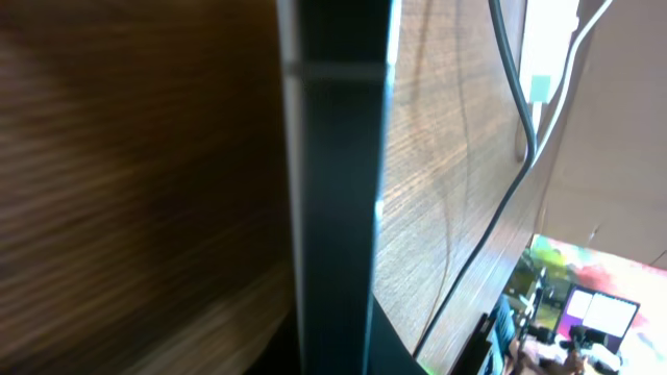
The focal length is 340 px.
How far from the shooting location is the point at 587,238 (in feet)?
2.454

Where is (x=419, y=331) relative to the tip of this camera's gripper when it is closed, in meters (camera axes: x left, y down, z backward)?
(-0.069, 0.080, -0.171)

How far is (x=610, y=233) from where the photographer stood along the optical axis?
71.8 centimetres

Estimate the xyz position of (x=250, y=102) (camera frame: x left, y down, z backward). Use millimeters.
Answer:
(21, -21, -83)

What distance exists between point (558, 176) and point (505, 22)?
65.0 cm

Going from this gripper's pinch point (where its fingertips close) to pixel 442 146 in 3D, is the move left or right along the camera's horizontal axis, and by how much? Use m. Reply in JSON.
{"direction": "right", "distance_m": 0.063}

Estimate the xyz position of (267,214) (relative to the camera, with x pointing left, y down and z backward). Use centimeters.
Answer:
(1.9, 0.7, -9.8)

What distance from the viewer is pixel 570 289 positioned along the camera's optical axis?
6.689 feet

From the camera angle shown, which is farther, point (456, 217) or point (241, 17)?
point (456, 217)

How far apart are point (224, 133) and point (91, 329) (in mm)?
50

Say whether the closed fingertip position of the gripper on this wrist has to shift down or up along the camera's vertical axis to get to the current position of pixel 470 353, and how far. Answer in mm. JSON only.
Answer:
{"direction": "down", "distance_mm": 203}

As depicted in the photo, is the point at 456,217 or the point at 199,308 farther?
the point at 456,217

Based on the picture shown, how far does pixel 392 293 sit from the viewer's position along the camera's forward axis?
197 mm

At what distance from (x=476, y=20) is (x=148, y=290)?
20.0 centimetres

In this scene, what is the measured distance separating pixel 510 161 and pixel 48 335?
0.381 m

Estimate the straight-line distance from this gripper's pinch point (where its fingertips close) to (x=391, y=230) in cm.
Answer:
8.3

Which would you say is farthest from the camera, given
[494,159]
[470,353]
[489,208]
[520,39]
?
[470,353]

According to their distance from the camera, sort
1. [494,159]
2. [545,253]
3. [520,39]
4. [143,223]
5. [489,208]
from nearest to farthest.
[143,223], [520,39], [494,159], [489,208], [545,253]

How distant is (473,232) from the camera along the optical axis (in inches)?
12.46

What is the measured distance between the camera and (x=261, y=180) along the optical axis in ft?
0.304

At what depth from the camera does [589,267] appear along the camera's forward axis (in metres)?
2.034

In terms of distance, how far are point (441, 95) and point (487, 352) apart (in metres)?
0.454

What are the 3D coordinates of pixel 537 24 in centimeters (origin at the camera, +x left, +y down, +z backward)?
(-15.0, -12.1, -24.6)

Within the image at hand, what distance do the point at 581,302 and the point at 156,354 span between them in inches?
99.41

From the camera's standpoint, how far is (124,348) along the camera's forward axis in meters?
0.076

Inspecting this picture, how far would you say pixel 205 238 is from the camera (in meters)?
0.084

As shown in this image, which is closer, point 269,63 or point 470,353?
point 269,63
